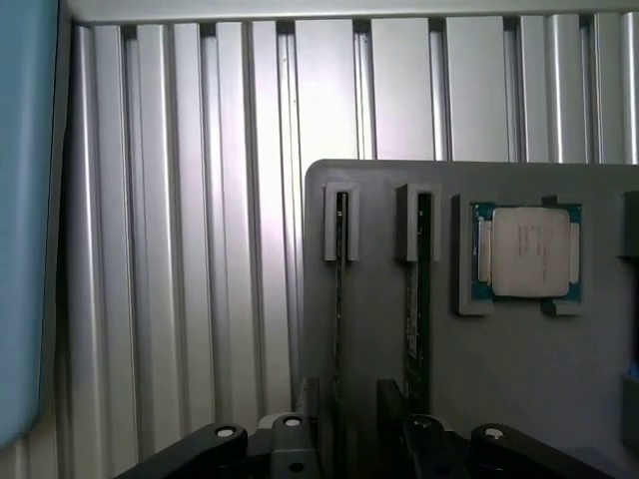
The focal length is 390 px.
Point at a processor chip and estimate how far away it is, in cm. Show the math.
Position in the image: (529, 237)
Edges: (530, 207), (530, 296)
Size in pixels = 296 - 207 = 89 px
True size ≈ 4.2 cm
Depth = focal length * true size / size in pixels = 390 * 4.2 / 89 = 18.4 cm
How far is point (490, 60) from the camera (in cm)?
20.6
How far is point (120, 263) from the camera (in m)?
0.202
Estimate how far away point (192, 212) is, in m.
0.203
